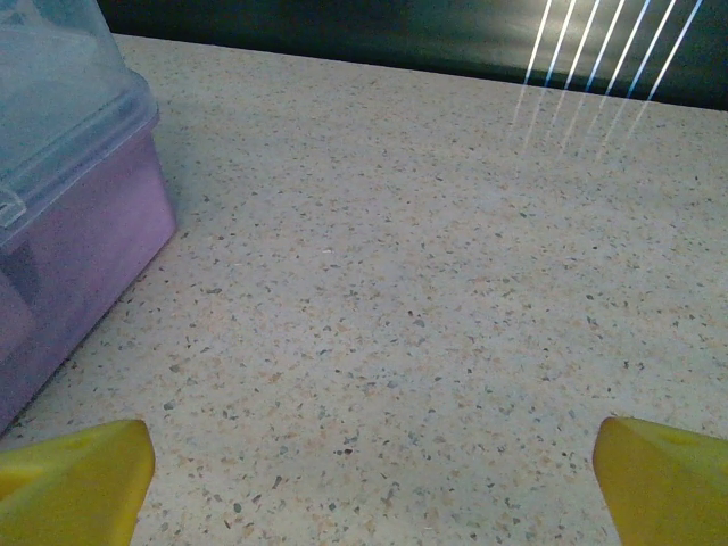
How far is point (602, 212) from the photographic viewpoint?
27.4 cm

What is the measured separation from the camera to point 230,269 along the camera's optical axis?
23.0cm

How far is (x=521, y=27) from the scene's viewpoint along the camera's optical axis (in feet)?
1.243

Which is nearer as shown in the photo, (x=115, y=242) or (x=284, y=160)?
(x=115, y=242)

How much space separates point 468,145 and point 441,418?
0.210 meters

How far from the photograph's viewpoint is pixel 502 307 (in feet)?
0.720

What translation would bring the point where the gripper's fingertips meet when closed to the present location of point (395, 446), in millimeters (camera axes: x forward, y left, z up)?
(78, -10, -30)

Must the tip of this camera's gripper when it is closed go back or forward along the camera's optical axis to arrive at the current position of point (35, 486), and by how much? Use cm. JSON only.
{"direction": "back", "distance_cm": 2.8}

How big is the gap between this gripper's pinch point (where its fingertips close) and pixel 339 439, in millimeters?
85

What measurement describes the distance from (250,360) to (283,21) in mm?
354

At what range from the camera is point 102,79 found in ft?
0.577

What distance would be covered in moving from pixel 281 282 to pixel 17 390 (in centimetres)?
11.4

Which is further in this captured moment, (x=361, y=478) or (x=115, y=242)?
(x=115, y=242)

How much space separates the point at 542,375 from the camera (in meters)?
0.195

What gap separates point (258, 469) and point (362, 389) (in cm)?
5.1

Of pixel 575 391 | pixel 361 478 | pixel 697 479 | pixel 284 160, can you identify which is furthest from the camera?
pixel 284 160

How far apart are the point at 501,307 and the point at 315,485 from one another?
120mm

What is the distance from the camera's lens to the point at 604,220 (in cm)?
26.8

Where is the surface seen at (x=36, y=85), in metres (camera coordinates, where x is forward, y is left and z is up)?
(0.152, 0.113, 0.066)

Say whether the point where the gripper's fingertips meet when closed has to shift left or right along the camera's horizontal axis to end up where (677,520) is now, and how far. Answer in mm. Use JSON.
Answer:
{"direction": "right", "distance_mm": 48}

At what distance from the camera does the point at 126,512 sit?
85 mm

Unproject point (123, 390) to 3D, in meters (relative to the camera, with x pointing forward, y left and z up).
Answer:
(0.182, 0.100, -0.047)

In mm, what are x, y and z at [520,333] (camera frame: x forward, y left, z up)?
(209, -73, -26)

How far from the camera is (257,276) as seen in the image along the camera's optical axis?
22.7cm

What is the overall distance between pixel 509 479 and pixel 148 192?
200 millimetres

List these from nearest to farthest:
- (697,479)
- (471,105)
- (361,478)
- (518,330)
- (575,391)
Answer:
(697,479) → (361,478) → (575,391) → (518,330) → (471,105)

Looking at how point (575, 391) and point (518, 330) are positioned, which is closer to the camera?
point (575, 391)
